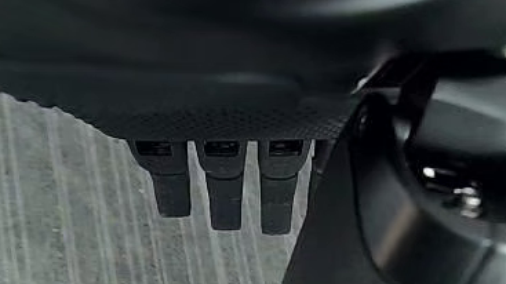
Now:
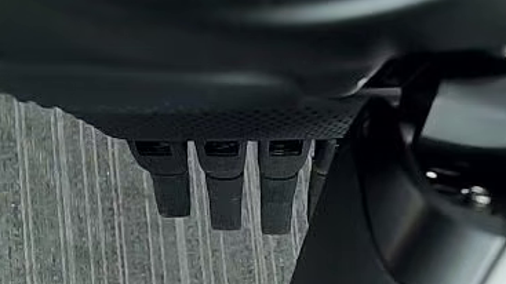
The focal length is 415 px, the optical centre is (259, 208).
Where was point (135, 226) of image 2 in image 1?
[171, 239]
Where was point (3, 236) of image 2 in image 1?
[48, 260]
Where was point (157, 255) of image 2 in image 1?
[194, 266]
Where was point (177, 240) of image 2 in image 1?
[212, 250]
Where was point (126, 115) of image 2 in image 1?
on the gripper
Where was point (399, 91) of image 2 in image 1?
on the gripper
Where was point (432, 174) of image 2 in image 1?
on the gripper
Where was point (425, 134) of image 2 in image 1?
on the gripper
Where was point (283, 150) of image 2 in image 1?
on the gripper
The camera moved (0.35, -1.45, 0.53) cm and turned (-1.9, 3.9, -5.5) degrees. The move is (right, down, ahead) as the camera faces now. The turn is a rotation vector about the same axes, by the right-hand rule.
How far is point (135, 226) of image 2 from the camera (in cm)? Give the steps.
Match in image 1: (171, 239)
Lens distortion: small
With the camera's turn undone = (171, 239) rotated by (1.9, -3.9, 5.5) degrees = (139, 216)
Disparity in y = 216 - 226 = -10 px
Pixels from centre = 216 - 208 = 8 px
Depth = (focal length * move down - pixels from centre * move ahead) / disparity = (415 * (-1.45) - 8 * 0.53) / (-10) = (-601.75 - 4.24) / (-10) = -605.99 / (-10) = 60.6 cm
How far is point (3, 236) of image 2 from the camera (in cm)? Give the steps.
Match in image 1: (48, 260)
Lens distortion: small
With the camera's turn undone = (48, 260) rotated by (1.9, -3.9, 5.5) degrees = (8, 225)
Disparity in y = 225 - 236 = -11 px
Pixels from centre = 225 - 208 = 17 px
Depth = (focal length * move down - pixels from centre * move ahead) / disparity = (415 * (-1.45) - 17 * 0.53) / (-11) = (-601.75 - 9.01) / (-11) = -610.76 / (-11) = 55.5 cm
